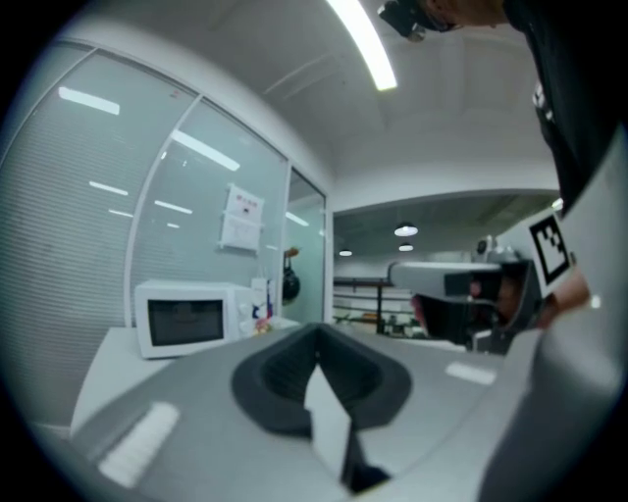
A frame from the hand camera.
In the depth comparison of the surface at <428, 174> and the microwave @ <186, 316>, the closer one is the microwave @ <186, 316>.
